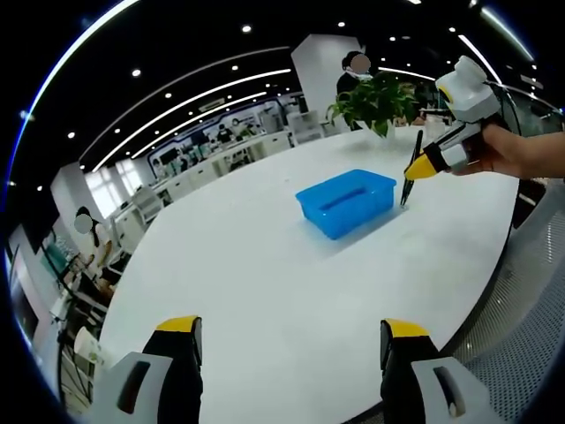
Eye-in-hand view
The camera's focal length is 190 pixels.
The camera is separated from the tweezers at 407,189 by 231 mm.
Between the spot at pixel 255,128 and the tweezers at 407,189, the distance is 5069 mm.
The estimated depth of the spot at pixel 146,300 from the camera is 299 mm.
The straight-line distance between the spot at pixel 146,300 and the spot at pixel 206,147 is 5145 mm.
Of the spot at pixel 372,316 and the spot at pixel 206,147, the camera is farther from the spot at pixel 206,147.
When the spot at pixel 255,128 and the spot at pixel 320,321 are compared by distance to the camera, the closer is the spot at pixel 320,321.
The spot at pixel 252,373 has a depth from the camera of 158 mm.
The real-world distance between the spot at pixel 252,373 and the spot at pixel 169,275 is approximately 319 mm.
